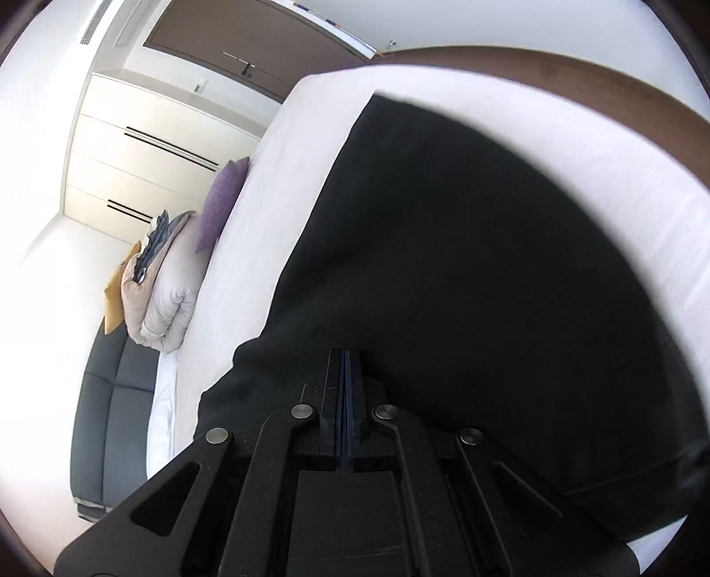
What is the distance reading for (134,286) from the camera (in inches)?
34.84

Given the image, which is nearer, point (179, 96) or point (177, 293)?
point (177, 293)

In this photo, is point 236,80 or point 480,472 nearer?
point 480,472

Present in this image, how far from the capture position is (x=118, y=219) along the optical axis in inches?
75.98

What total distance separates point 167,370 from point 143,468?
828mm

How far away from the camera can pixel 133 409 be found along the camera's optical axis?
1371mm

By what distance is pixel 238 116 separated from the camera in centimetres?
182.6

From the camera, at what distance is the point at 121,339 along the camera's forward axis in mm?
1524

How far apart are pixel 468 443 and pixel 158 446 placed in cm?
152.2

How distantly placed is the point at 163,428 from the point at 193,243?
0.915 m

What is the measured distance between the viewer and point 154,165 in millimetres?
1698

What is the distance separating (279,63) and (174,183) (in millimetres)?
1357

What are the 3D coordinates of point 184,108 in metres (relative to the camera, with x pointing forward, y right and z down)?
(1.444, -1.249, -1.393)

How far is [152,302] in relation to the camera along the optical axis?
90.5cm

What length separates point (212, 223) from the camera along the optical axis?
86.9 cm

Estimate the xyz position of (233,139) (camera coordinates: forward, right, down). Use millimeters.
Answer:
(1747, -904, -1191)

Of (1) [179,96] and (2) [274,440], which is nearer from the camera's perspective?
(2) [274,440]
